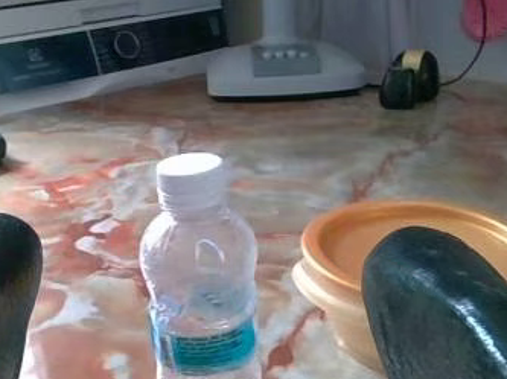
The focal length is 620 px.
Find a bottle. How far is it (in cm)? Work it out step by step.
Location: (198, 297)
Opposite edges: (149, 295), (254, 291)
Size in pixels = √((254 − 149)² + (295 − 291)²) = 105 px
Physical size ≈ 4.8 cm
Distance from the camera = focal length × physical size / size in pixels = 620 × 4.8 / 105 = 28.3 cm
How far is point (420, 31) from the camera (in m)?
1.06
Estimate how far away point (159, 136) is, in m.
0.80
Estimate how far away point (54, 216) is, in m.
0.58
